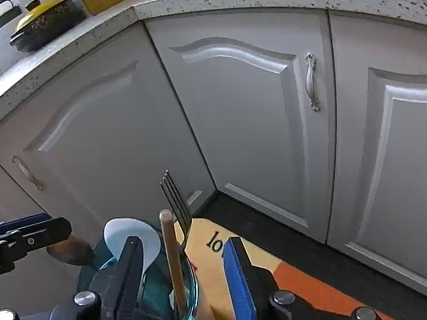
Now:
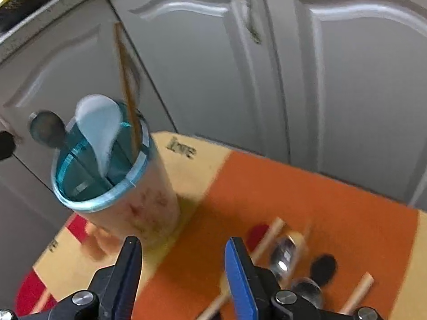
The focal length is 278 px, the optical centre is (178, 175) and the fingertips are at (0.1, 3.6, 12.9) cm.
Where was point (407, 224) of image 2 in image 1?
out of view
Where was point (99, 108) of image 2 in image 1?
[131, 229]
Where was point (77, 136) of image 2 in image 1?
[106, 254]
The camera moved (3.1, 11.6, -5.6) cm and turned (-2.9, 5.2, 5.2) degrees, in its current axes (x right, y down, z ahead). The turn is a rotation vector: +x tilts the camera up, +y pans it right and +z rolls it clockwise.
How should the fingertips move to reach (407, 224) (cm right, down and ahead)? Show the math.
In image 1: out of view, so can't triangulate
Depth ≈ 22.5 cm
Right of the camera ≈ 25.2 cm
Down from the camera ≈ 5.4 cm
Offset = (right, down, depth) - fingertips = (25.2, 5.4, 22.5) - (0.1, 3.6, 12.9) = (25.1, 1.8, 9.6) cm
Is that point where the fingertips would close? no
